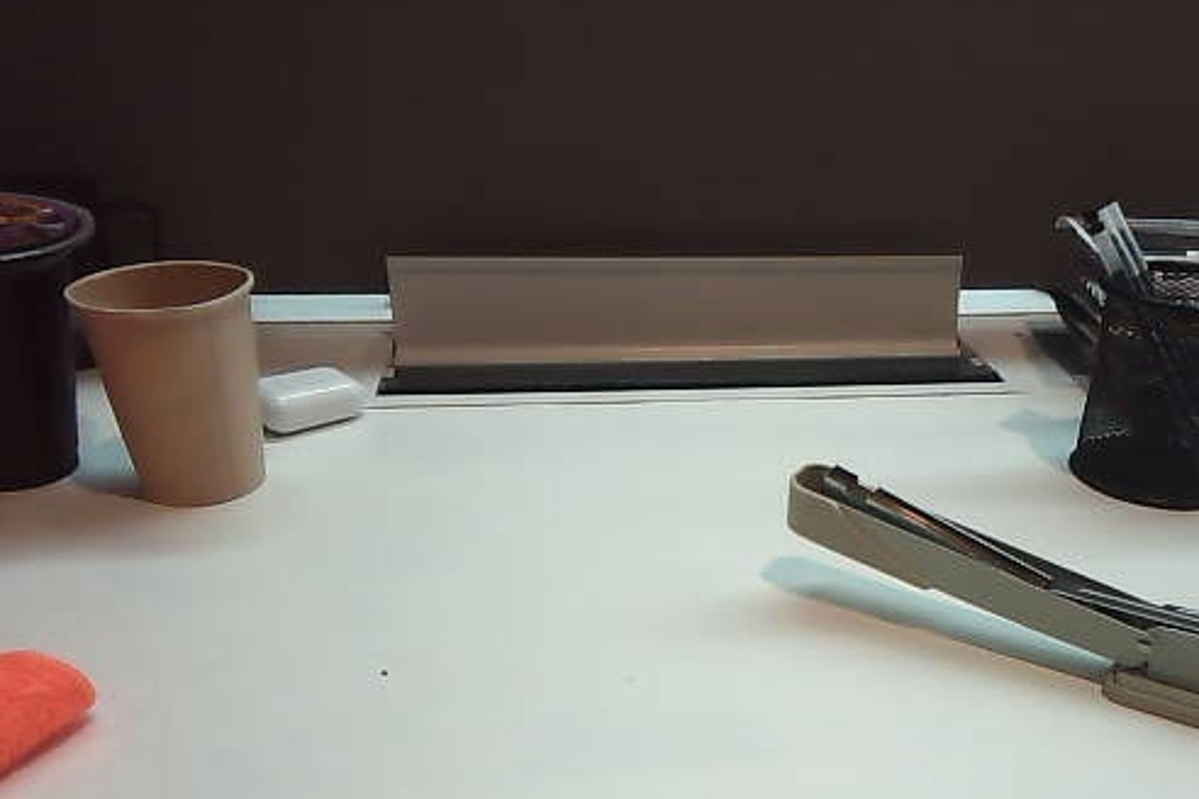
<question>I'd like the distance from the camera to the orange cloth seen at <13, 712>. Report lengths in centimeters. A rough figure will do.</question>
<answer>34 centimeters.</answer>
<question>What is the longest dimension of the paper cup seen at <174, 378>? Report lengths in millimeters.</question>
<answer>112 millimeters.</answer>
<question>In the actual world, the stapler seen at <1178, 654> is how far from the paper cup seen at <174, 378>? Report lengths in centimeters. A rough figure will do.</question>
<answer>42 centimeters.</answer>
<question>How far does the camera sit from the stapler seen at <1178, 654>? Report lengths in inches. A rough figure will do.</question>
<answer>15 inches.</answer>
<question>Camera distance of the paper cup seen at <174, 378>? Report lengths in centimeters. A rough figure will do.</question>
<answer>48 centimeters.</answer>
